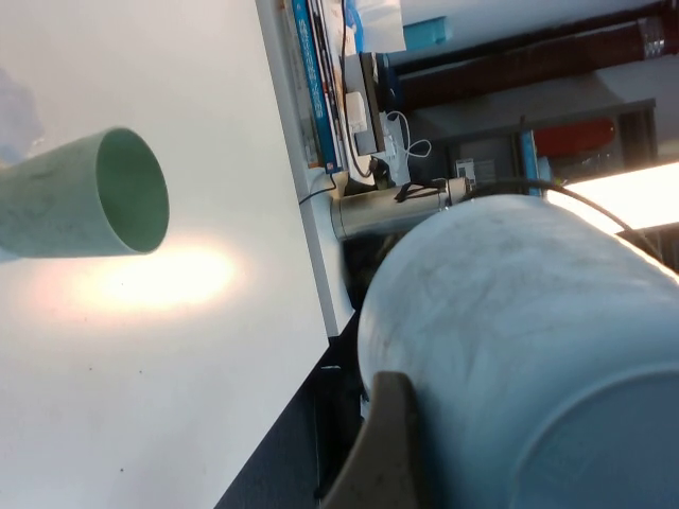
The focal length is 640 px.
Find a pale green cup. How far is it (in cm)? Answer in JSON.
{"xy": [85, 196], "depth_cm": 35.4}
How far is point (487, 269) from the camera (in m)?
0.116
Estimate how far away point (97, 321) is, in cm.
47.9
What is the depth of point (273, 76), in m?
0.956
